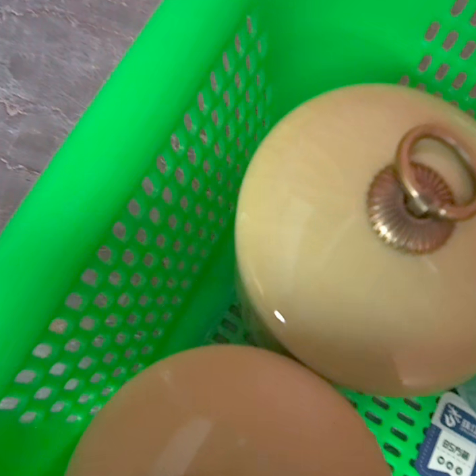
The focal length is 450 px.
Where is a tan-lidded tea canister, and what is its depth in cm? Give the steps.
Position in the image: (385, 228)
Edges: (386, 85), (386, 395)
Size in the image = 395 - 85 = 310 px
Actual size ~ 7.5 cm
Depth = focal length * actual size / size in the image = 450 * 7.5 / 310 = 10.9 cm
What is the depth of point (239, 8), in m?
0.132
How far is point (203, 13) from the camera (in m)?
0.125
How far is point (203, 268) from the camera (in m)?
0.192
